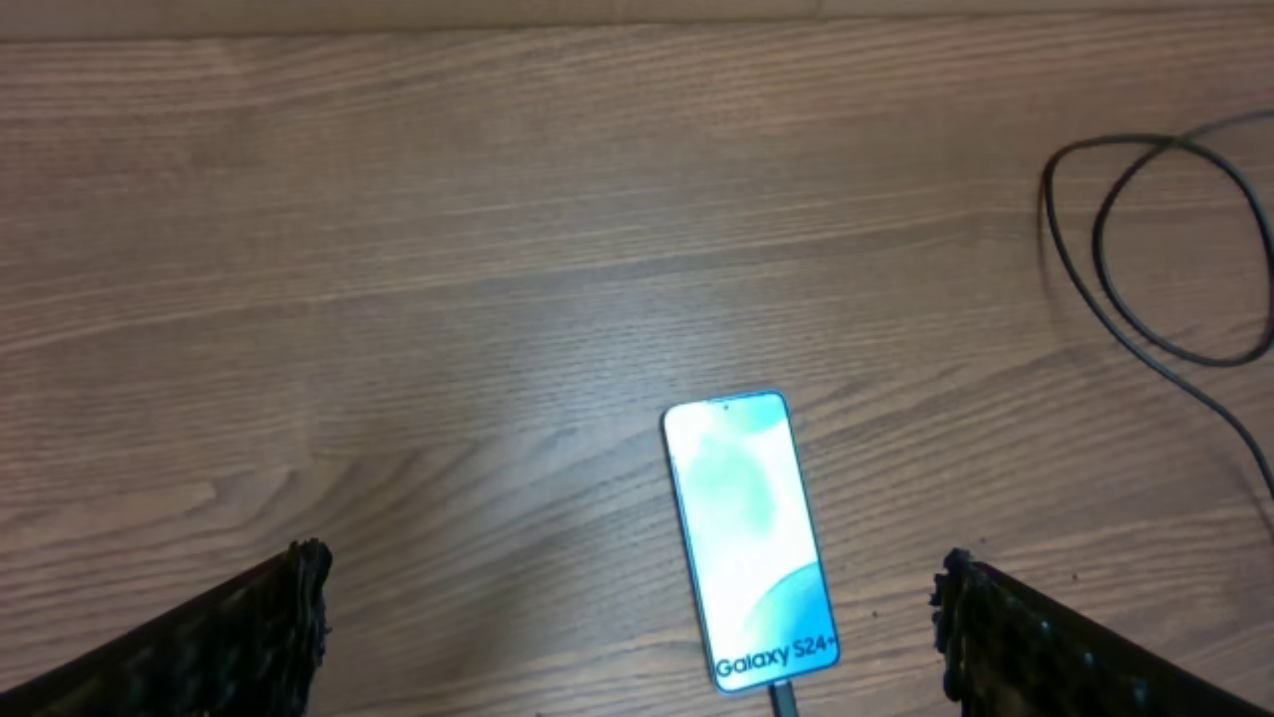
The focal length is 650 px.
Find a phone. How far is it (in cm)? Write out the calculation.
Pixel: (751, 538)
Opposite edges: (687, 553), (812, 529)
Apparent span = sqrt((812 - 687)**2 + (553 - 529)**2) = 127 px
True span ~ 7.4 cm
Distance from the camera = focal length * true span / apparent span = 650 * 7.4 / 127 = 37.9 cm
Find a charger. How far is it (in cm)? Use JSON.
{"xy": [1123, 309], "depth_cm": 44.8}
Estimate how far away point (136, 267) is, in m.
0.34
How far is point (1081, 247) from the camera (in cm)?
45.4
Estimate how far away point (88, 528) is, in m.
0.31
